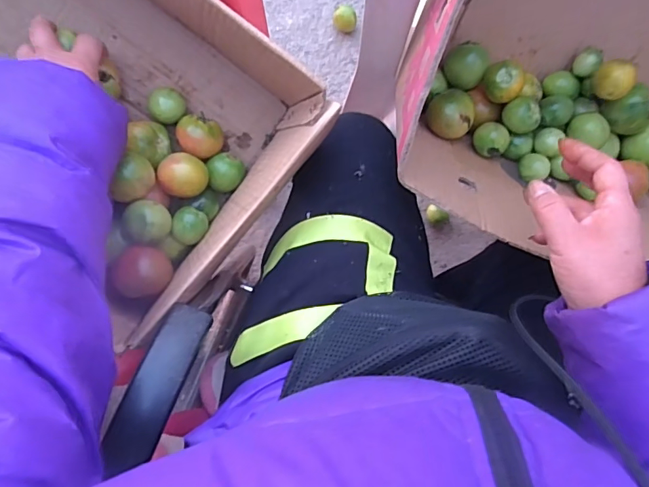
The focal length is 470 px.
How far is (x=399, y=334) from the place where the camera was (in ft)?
1.213

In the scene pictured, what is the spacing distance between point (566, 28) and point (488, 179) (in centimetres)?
19.7

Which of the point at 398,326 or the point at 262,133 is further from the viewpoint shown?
the point at 262,133

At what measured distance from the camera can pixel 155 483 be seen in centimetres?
16.9

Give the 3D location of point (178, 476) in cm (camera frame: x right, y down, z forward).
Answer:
(-5.1, 8.2, 17.3)

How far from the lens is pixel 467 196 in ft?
1.458

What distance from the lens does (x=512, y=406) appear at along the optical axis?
0.231 metres

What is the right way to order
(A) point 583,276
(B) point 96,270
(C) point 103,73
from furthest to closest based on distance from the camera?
(C) point 103,73 > (B) point 96,270 > (A) point 583,276

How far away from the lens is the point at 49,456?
0.747 feet

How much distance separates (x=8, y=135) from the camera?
1.107 ft

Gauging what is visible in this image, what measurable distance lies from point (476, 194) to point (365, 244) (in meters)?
0.120

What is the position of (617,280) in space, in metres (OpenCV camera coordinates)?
(0.189, 0.024, 0.297)

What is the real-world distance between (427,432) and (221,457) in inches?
3.20

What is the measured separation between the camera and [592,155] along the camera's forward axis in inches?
13.39

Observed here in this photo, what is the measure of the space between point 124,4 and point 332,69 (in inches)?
22.27

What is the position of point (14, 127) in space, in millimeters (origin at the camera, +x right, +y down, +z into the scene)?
(-216, -81, 342)

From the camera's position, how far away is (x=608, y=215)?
0.311 m

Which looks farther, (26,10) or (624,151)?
(624,151)

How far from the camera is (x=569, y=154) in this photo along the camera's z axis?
1.168ft

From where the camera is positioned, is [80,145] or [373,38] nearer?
[80,145]

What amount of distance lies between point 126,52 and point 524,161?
1.465ft

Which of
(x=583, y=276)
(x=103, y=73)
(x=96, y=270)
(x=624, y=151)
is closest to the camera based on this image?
(x=583, y=276)

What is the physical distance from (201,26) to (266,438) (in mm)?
465
